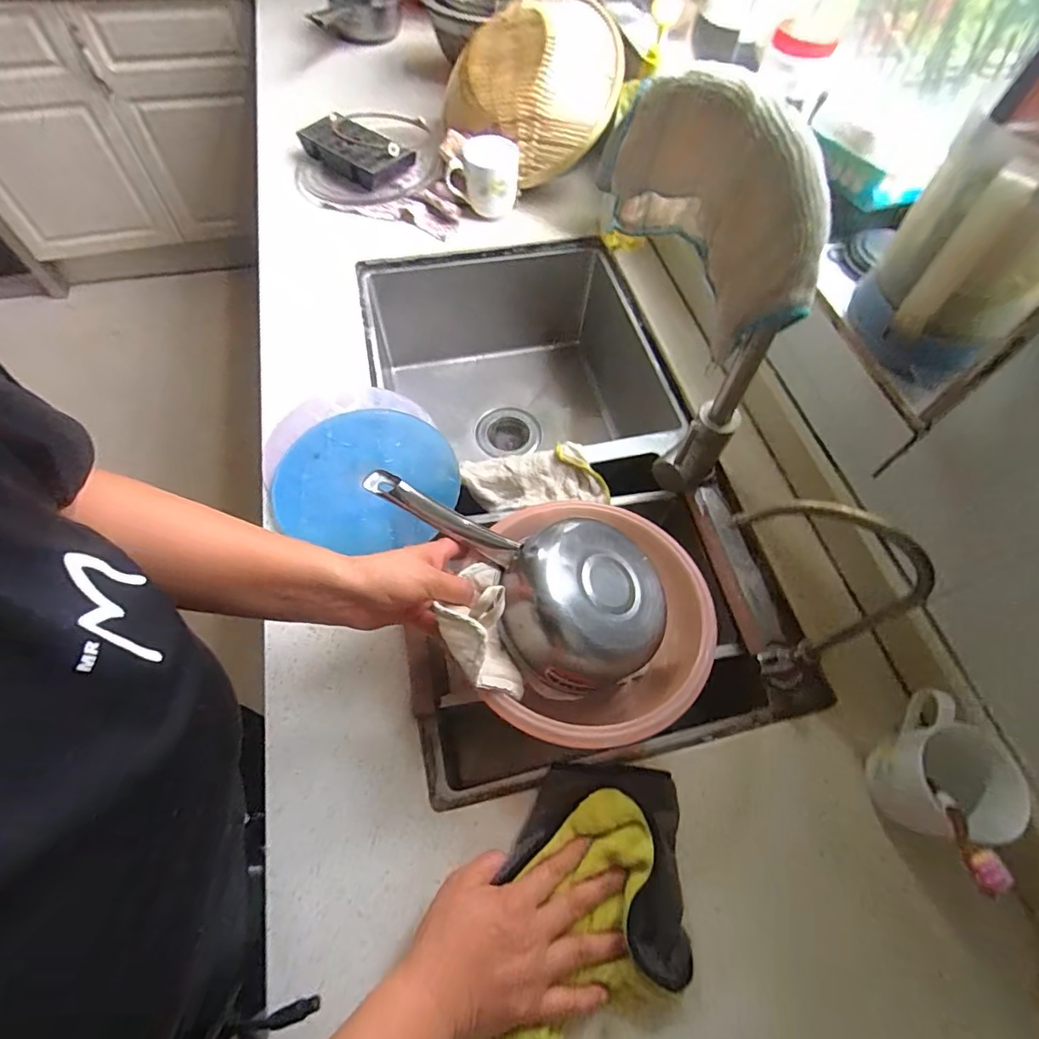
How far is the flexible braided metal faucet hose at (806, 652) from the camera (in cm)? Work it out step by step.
Opposite edges: (732, 518), (934, 587)
Real size ≈ 17.3 cm
Size in the image = √((934 - 732)² + (587 - 518)²) = 213 px
Focal length ≈ 520 px
Depth = focal length × real size / size in the image = 520 × 17.3 / 213 = 42.2 cm
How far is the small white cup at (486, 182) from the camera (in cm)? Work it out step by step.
Opposite edges: (487, 134), (487, 220)
Real size ≈ 13.0 cm
Size in the image = 220 - 134 = 86 px
Depth = focal length × real size / size in the image = 520 × 13.0 / 86 = 78.6 cm
